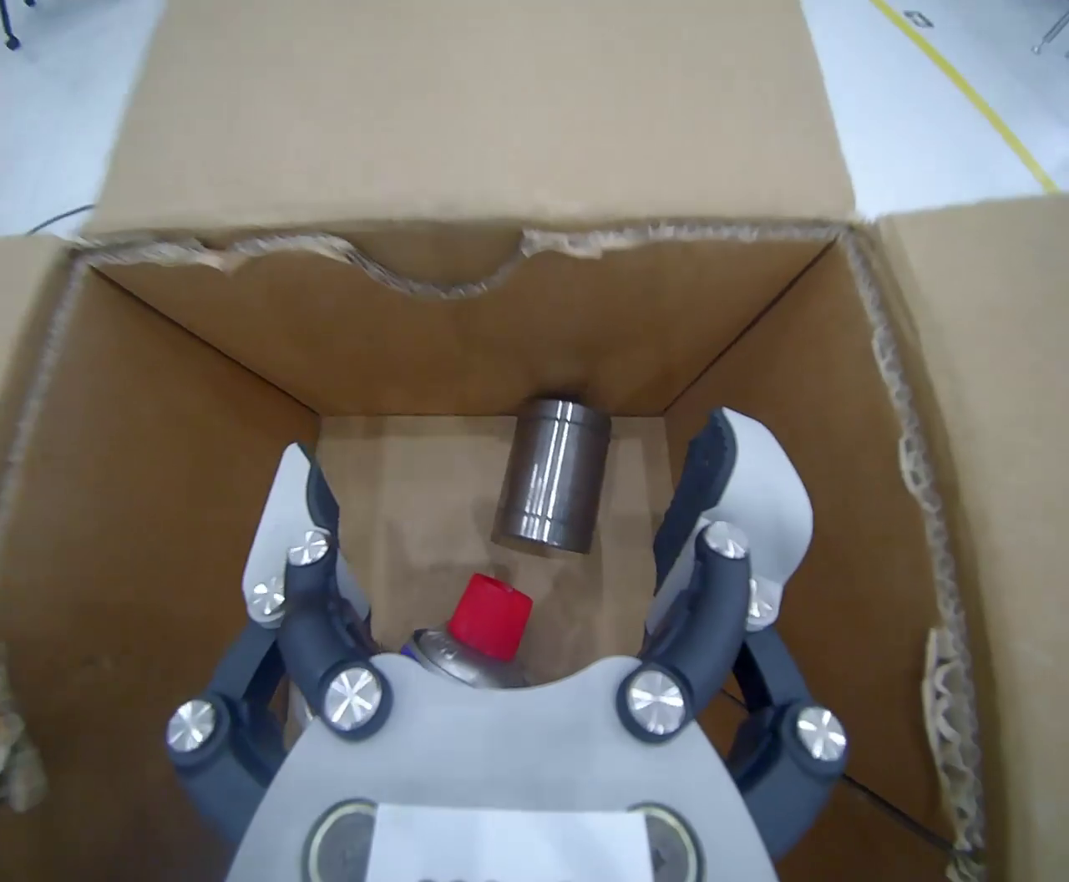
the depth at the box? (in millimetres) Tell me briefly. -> I'd say 109 mm.
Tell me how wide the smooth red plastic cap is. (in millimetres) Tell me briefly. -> That'd be about 32 mm.
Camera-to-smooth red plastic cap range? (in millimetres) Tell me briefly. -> Its depth is about 176 mm.
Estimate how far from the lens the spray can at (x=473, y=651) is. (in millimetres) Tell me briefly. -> 169 mm, roughly.
